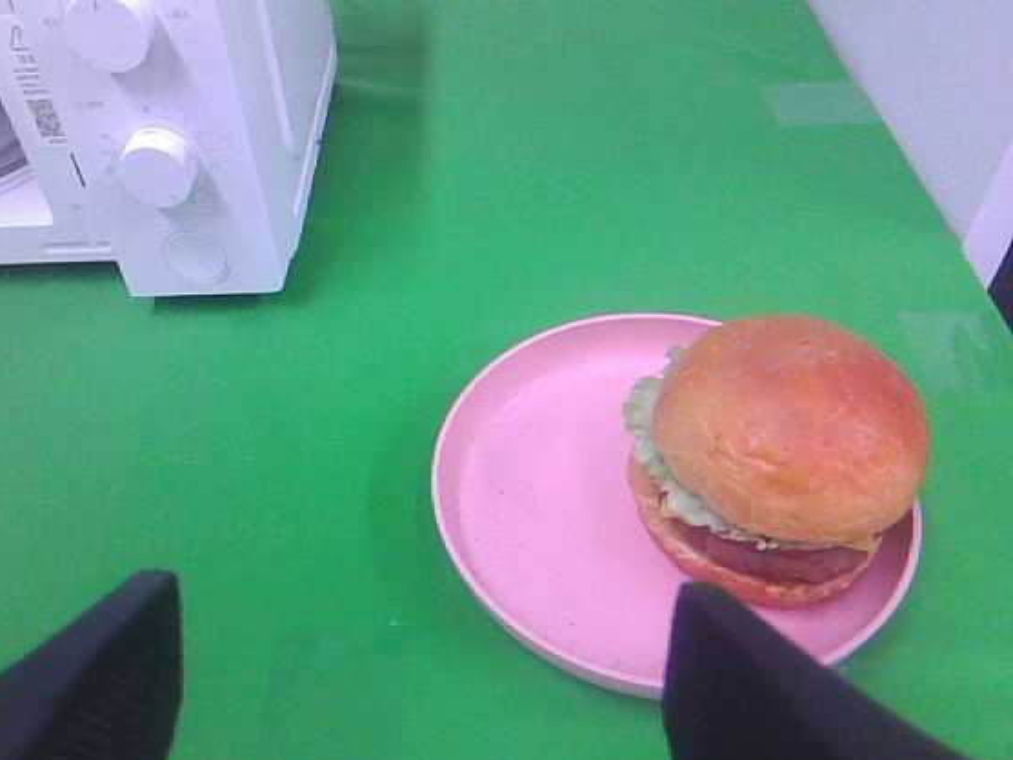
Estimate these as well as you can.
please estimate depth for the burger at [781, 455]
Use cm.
33.5 cm

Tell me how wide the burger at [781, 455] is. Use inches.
4.6 in

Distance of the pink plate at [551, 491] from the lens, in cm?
43.4 cm

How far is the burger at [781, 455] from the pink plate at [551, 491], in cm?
12.4 cm

